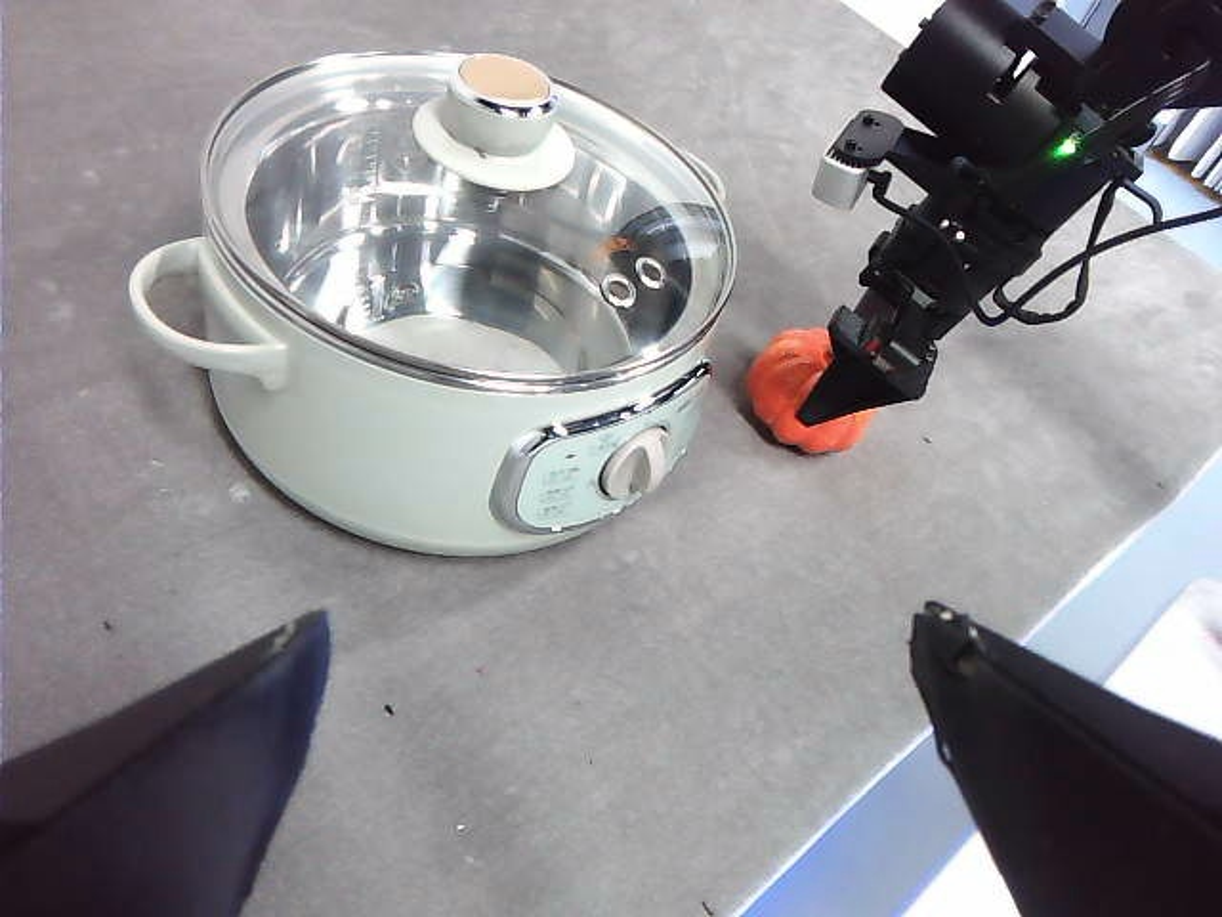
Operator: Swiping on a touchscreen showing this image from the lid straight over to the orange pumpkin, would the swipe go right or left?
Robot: right
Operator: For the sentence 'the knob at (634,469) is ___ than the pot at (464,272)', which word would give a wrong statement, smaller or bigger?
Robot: bigger
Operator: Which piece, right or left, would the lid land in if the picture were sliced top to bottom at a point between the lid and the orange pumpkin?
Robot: left
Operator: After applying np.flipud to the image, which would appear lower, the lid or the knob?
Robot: the lid
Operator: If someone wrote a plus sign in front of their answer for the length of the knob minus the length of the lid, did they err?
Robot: yes
